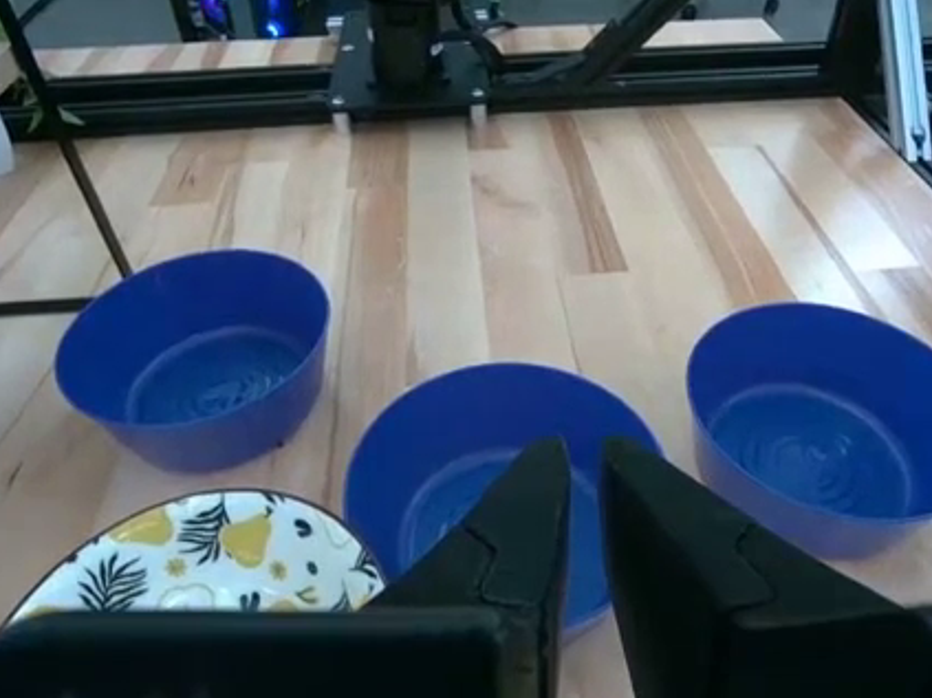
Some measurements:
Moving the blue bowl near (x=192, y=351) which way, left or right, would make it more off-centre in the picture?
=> left
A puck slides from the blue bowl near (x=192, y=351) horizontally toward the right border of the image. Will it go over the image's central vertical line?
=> yes
